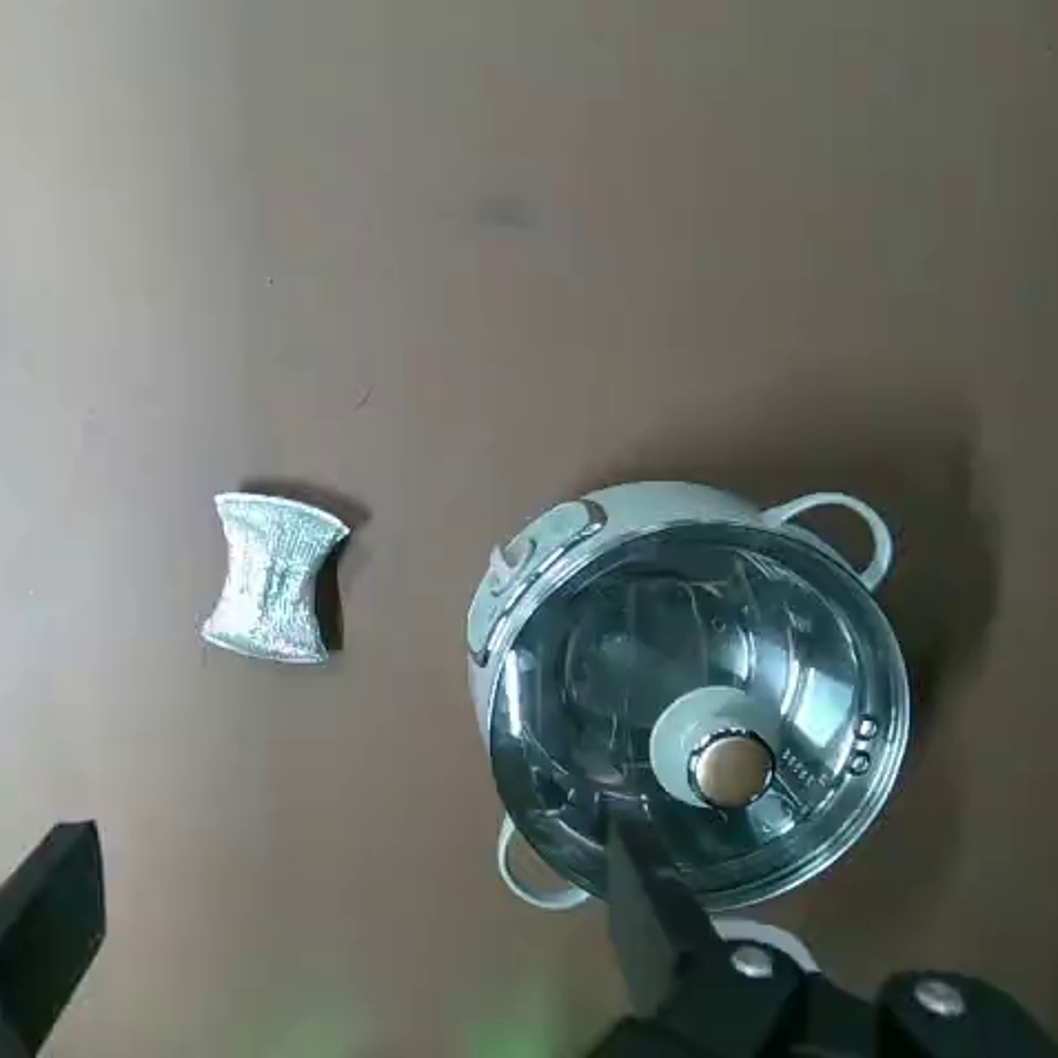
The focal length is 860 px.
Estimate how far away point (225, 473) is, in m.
0.600
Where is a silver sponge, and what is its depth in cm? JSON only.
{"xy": [271, 573], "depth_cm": 59.3}
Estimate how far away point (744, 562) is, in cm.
51.8
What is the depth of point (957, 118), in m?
0.541
